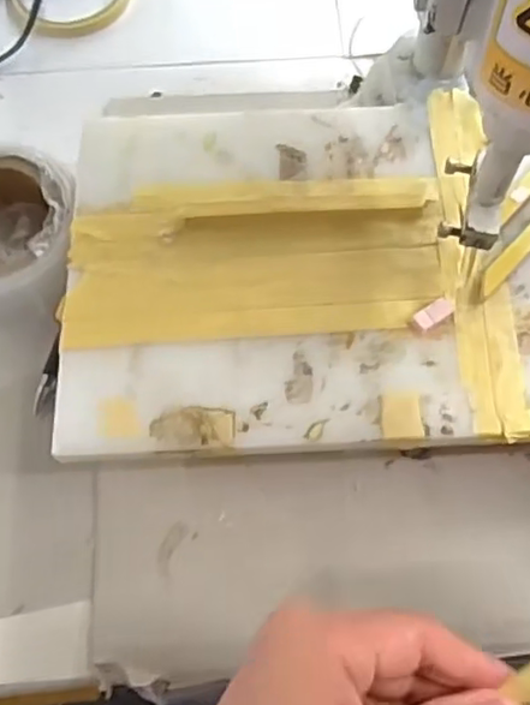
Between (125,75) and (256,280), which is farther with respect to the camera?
(125,75)

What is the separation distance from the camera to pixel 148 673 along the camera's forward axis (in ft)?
1.266

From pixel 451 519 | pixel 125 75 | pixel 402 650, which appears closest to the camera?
pixel 402 650

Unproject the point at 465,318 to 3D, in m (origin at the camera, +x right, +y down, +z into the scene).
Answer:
(0.105, -0.018, 0.379)

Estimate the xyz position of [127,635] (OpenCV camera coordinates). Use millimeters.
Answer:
(-69, 144, 395)

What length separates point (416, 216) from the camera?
394 millimetres

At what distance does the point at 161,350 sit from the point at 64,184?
0.126 m

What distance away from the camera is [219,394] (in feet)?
1.227

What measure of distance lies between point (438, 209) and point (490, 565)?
0.194m

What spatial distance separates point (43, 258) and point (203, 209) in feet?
0.314

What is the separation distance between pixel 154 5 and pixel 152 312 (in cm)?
27.7

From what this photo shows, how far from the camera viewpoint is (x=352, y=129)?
419 millimetres

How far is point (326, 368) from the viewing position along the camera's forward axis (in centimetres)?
37.4

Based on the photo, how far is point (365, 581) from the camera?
0.396 m

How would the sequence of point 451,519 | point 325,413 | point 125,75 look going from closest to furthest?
1. point 325,413
2. point 451,519
3. point 125,75

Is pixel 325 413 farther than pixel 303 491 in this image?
No

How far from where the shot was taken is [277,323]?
0.383 metres

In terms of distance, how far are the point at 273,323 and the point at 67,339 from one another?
106mm

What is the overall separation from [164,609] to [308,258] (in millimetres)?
197

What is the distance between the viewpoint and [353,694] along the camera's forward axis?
242 millimetres

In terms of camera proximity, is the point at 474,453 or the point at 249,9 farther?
the point at 249,9

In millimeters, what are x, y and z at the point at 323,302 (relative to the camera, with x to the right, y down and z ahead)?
(31, -27, 384)

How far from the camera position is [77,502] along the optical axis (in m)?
0.418
